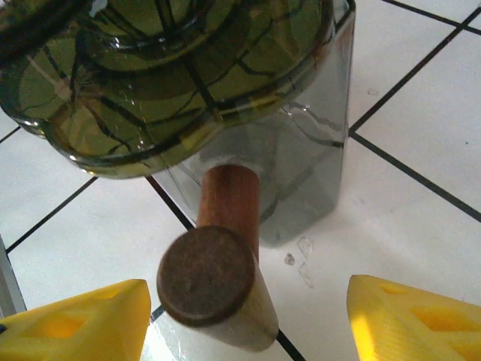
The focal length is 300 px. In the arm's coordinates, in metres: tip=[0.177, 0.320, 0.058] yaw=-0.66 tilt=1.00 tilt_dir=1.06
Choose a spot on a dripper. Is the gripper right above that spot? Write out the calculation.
Dripper: pixel (188, 68)
Where the gripper would land: (246, 293)
Offset right in the picture ≈ -0.001 m
Offset up in the picture ≈ 0.040 m
Picture right, in the arm's axes = (cos(yaw), sin(yaw)) = (cos(-0.66), sin(-0.66)) = (0.790, -0.613)
Picture up, in the arm's axes = (-sin(yaw), cos(yaw)) = (0.613, 0.790)
Move = offset right × picture right + offset up × picture up = -0.001 × (0.790, -0.613) + 0.040 × (0.613, 0.790) = (0.024, 0.032) m
Target = tip + move = (0.177, 0.320) + (0.024, 0.032) = (0.201, 0.352) m
Distance to move = √(0.024² + 0.032²) = 0.040 m
Lined up (within 0.02 m)? 0.040 ≥ 0.02, so no
